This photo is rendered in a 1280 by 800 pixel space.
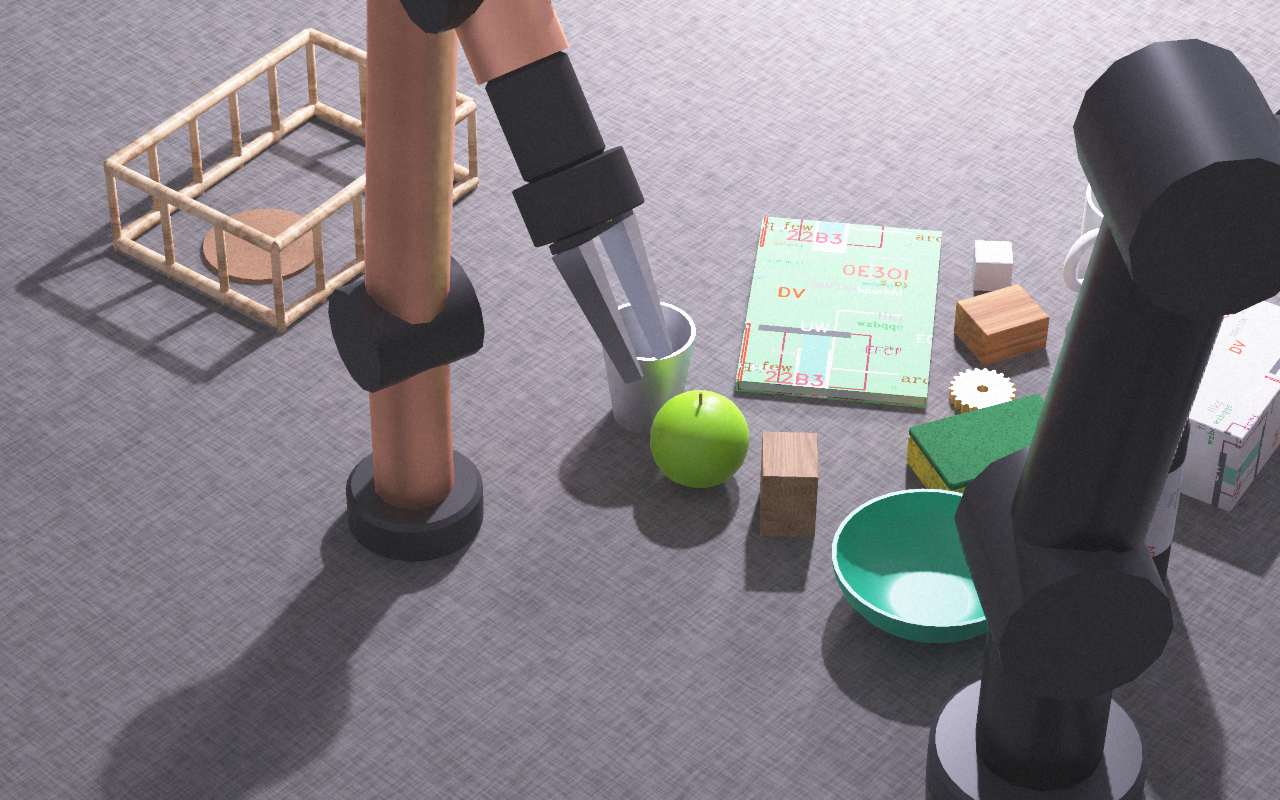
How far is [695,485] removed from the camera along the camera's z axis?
2.202m

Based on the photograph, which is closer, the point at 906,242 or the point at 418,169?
the point at 418,169

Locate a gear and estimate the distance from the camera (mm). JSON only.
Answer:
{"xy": [980, 390], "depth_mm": 2307}

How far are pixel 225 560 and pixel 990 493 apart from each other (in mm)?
580

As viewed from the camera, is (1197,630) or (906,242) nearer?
(1197,630)

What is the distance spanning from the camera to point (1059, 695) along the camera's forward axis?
1.870 metres

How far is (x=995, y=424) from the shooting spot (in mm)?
2232

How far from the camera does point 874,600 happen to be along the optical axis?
2.128m

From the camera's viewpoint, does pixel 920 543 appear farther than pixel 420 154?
Yes

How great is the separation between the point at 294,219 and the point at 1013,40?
665 millimetres

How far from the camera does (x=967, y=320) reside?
234.0 centimetres

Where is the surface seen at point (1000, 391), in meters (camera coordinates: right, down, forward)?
(0.270, -0.006, 2.298)

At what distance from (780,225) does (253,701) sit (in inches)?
25.35

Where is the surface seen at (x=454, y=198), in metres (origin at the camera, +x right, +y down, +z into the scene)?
(-0.150, -0.163, 2.481)

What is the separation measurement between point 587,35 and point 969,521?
36.03 inches

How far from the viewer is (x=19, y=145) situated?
254.7cm

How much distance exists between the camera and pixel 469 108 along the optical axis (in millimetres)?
2449

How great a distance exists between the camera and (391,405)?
209.4cm
